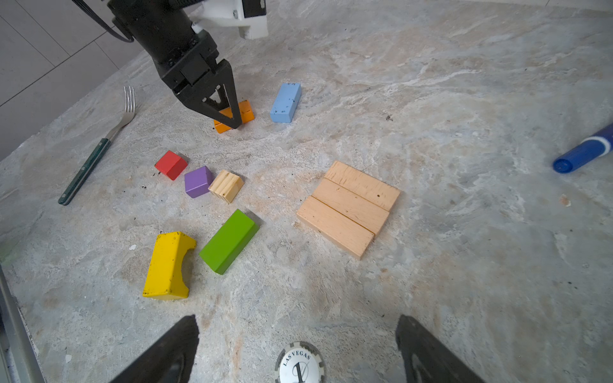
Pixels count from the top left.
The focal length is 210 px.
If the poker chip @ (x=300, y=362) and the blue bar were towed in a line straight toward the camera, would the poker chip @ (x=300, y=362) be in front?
yes
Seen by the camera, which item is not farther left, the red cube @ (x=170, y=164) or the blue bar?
the blue bar
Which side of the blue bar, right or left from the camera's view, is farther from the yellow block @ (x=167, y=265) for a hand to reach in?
right
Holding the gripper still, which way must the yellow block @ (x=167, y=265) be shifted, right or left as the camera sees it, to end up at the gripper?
right
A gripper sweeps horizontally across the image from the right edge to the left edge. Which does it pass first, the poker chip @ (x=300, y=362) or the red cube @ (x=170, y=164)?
the poker chip
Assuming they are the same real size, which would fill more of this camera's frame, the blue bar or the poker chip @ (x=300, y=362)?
the poker chip
